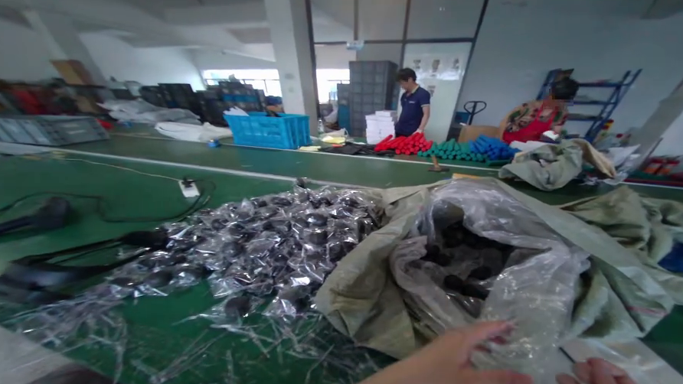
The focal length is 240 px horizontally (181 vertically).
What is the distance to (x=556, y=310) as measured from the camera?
0.314 meters

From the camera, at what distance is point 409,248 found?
53.6 centimetres

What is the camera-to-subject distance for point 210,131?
243.2 centimetres

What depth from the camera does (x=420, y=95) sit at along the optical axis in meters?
2.784

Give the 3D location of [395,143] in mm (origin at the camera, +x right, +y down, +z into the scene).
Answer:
(459, -521, 2049)

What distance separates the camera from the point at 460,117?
468.1 cm

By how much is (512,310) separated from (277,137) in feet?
6.569

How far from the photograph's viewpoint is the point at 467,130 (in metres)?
3.760

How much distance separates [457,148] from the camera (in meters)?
1.787

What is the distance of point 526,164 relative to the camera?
118.1cm

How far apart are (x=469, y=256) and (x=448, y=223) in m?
0.195

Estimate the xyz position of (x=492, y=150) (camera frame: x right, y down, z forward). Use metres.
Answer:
(1.081, -0.387, 1.679)

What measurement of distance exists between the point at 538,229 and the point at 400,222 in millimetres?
318

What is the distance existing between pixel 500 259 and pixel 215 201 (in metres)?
1.222

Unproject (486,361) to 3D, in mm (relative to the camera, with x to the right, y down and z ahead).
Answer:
(201, 310, 263)

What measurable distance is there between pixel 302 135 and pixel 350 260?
75.78 inches

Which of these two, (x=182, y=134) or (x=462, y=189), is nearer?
(x=462, y=189)

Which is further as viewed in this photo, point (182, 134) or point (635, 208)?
point (182, 134)

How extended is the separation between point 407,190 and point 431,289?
0.379 meters

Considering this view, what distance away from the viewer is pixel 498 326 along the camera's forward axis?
0.240 meters
